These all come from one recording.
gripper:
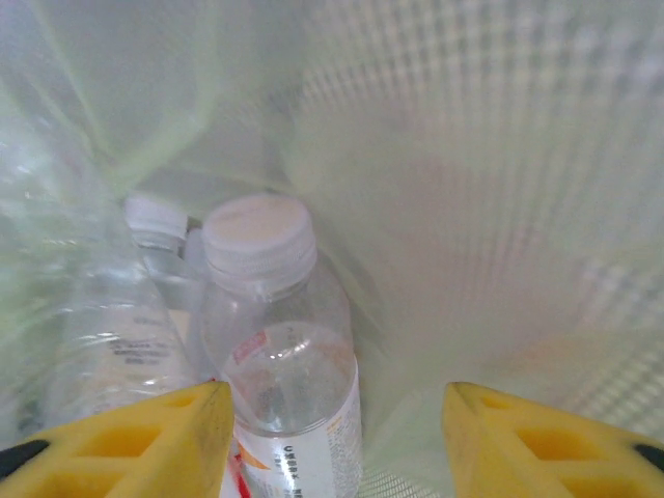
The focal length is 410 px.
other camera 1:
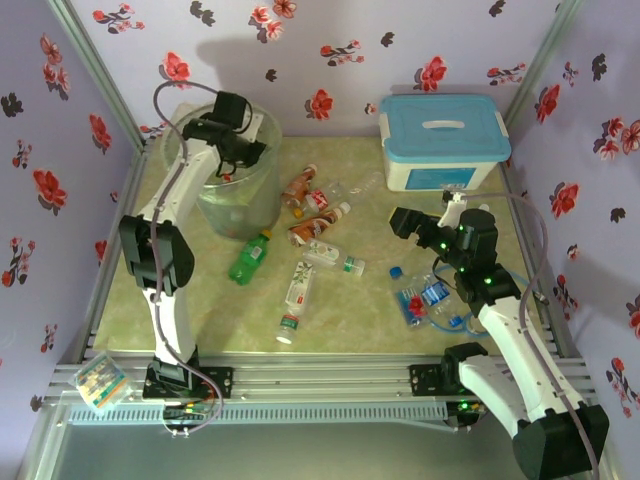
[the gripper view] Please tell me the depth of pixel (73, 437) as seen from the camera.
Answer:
65 millimeters.
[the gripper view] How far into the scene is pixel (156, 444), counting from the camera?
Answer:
63 millimeters.
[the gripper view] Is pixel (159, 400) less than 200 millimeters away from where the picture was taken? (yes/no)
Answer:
Yes.
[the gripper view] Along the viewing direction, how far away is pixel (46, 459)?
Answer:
59 millimeters.
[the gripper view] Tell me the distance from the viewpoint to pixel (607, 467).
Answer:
57 millimeters.
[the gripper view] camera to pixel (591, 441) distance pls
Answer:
65 millimeters.
